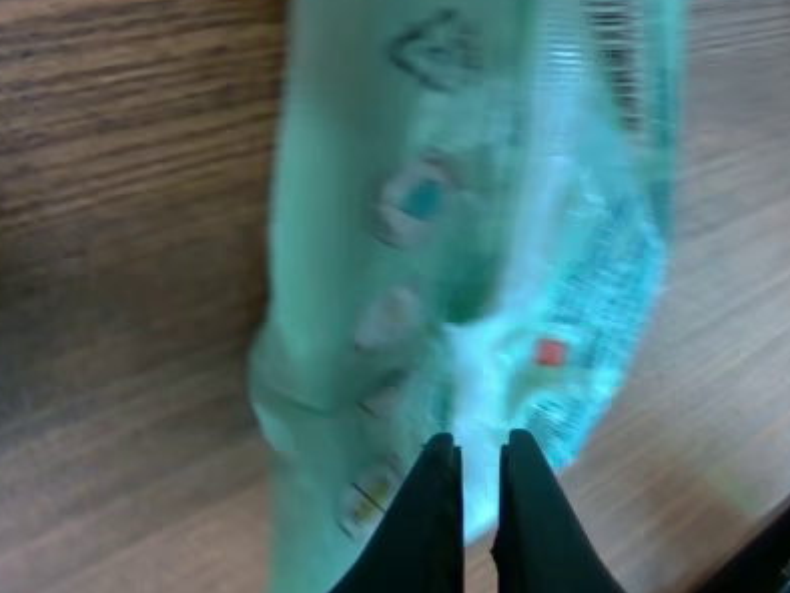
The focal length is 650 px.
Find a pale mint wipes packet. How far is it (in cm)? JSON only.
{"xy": [472, 217], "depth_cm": 9.7}
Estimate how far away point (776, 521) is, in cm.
40.0
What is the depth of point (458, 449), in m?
0.086
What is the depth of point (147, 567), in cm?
12.3
